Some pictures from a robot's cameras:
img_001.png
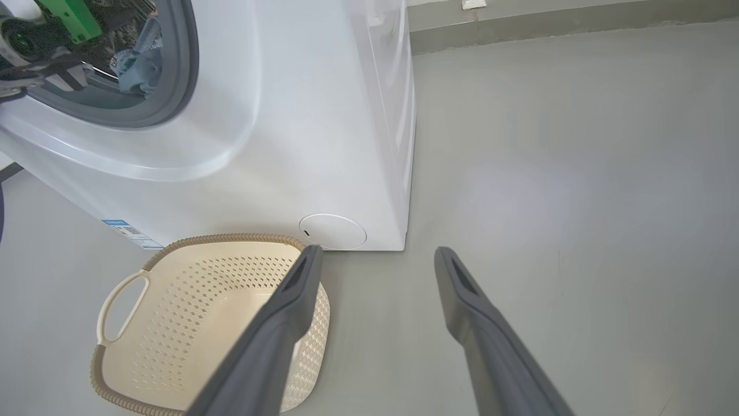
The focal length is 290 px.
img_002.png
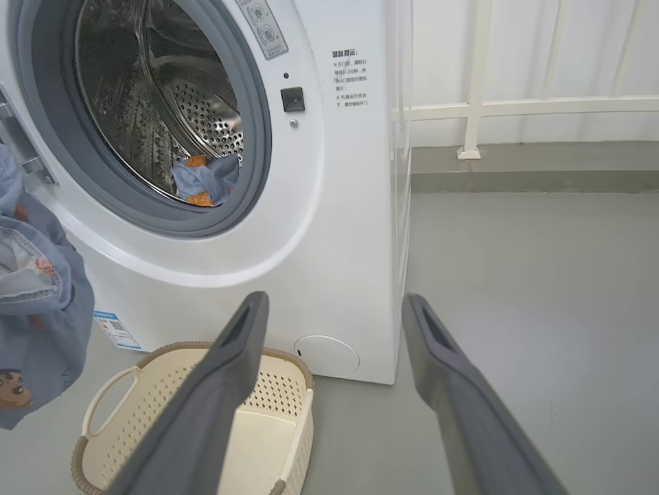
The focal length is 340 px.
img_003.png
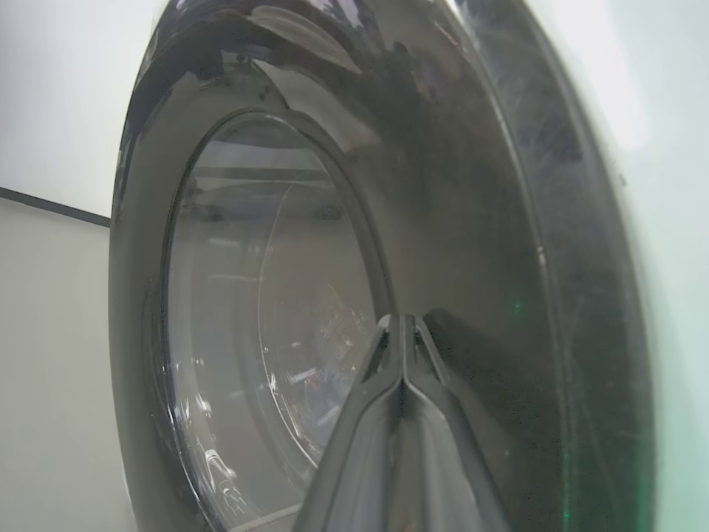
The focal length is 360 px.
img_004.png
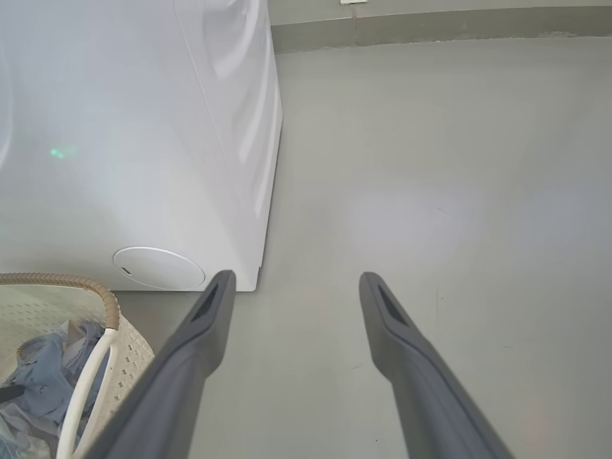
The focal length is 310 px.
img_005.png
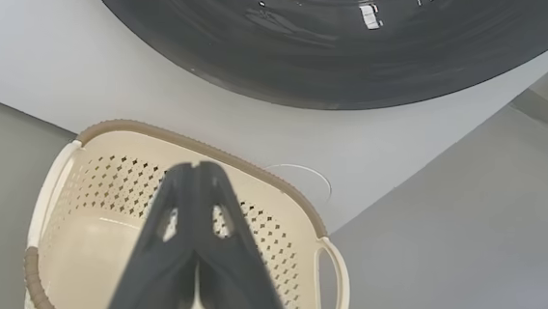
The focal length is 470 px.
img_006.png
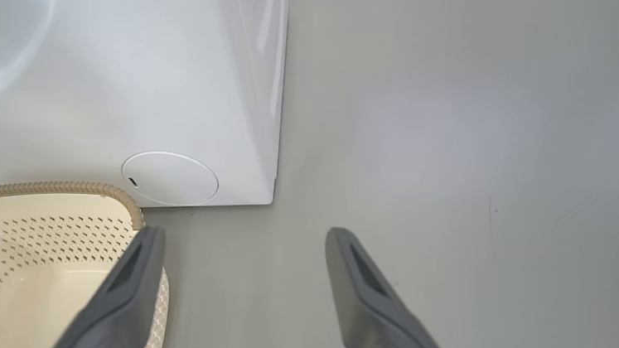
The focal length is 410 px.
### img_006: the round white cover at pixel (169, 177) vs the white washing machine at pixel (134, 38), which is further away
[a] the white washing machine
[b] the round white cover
b

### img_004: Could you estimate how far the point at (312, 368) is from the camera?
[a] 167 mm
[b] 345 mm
b

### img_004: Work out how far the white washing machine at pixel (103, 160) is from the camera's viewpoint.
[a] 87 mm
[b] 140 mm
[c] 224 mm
c

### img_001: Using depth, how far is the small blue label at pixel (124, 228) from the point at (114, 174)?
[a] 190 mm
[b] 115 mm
a

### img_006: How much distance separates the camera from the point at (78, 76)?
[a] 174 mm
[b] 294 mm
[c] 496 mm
b

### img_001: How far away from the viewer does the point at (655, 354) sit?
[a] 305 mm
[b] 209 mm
a

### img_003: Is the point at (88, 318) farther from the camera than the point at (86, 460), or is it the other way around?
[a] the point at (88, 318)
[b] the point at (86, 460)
a

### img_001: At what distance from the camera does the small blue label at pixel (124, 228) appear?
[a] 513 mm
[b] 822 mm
a

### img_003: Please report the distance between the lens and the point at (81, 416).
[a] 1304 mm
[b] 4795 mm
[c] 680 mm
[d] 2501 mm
c

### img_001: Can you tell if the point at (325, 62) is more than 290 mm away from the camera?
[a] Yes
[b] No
b

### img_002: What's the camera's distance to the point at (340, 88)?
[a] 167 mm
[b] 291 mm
b

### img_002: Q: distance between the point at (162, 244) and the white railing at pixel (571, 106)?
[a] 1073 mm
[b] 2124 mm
a

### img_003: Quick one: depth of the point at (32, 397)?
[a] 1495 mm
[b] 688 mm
b

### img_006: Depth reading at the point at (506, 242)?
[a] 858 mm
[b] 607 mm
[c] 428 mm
c

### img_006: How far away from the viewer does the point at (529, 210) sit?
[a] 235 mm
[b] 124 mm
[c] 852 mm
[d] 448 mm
d

